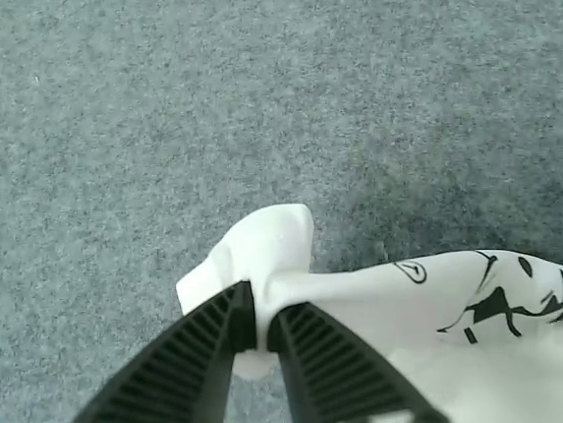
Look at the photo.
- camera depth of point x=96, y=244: 0.32m
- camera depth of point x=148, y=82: 0.36m
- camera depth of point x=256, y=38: 0.35m
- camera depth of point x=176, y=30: 0.37m
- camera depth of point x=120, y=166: 0.34m
